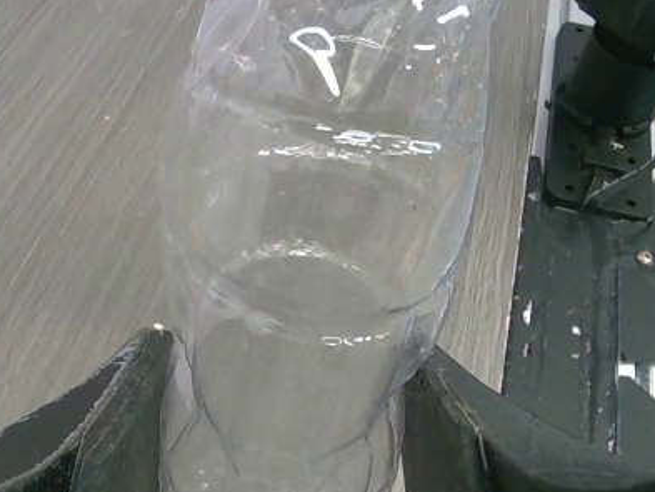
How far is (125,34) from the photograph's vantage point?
50.7cm

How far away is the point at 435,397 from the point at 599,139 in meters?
0.407

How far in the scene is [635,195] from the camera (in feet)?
1.433

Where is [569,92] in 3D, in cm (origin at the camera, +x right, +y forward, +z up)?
(17.1, 47.3, 10.8)

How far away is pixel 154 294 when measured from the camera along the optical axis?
0.369m

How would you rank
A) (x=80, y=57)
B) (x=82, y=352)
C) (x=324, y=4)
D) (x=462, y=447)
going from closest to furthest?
(x=462, y=447) < (x=324, y=4) < (x=82, y=352) < (x=80, y=57)

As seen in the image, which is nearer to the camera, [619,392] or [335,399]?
[335,399]

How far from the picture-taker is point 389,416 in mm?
126

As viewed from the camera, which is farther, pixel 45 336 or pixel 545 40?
pixel 545 40

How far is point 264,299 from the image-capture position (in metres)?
0.113

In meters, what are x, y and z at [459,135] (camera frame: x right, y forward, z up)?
(0.024, 0.120, 0.020)

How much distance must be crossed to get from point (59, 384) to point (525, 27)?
0.453m

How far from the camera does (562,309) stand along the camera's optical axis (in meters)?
0.388

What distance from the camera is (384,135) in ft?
0.381

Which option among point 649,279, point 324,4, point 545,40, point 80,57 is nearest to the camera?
point 324,4

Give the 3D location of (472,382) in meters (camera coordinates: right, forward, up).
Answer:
(0.024, 0.109, -0.023)

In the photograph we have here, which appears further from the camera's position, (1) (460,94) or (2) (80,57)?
(2) (80,57)

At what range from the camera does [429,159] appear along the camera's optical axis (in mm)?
119

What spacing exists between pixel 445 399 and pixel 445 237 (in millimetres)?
33

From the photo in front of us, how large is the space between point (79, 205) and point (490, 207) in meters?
0.262

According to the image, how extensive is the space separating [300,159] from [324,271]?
20 mm

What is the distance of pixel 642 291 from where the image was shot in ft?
1.304

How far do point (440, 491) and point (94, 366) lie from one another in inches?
10.94
